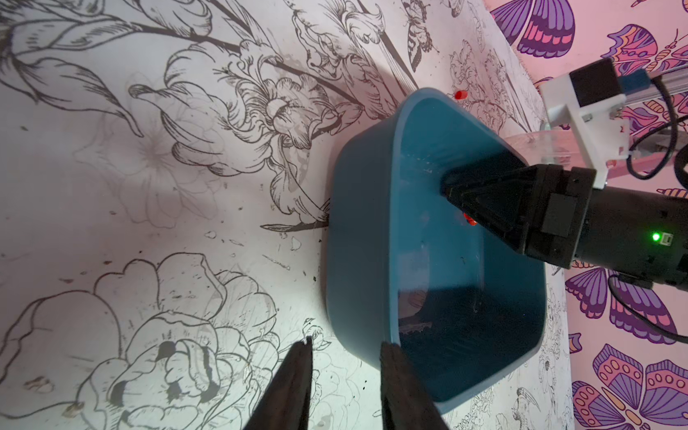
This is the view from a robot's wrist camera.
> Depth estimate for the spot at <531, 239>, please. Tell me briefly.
The distance from the camera to the spot at <531, 239> is 19.8 cm.
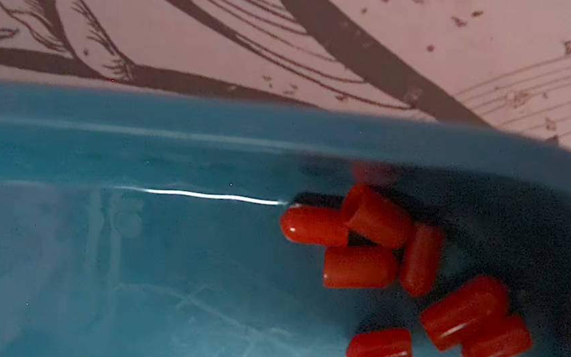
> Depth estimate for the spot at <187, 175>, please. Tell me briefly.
The distance from the camera to the spot at <187, 175> is 12.9 cm.
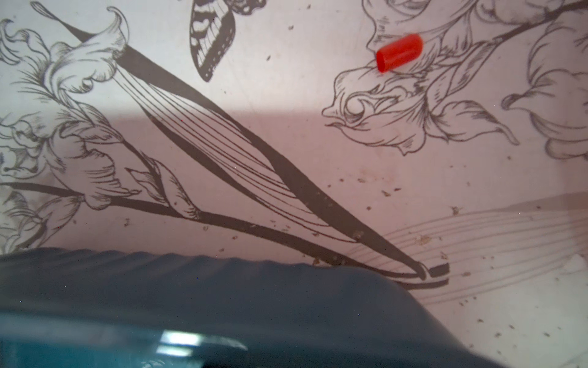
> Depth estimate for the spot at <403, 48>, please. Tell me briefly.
The distance from the camera to the spot at <403, 48> is 8.8 cm.
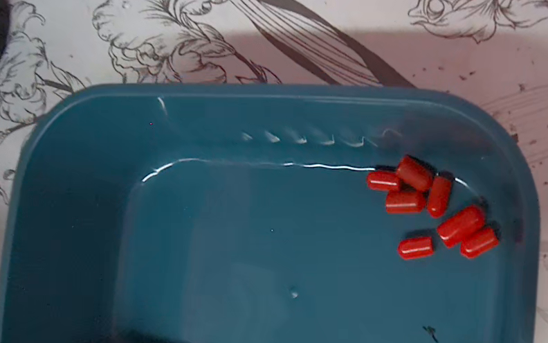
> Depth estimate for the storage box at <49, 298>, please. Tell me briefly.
The distance from the camera to the storage box at <49, 298> is 27.5 cm.
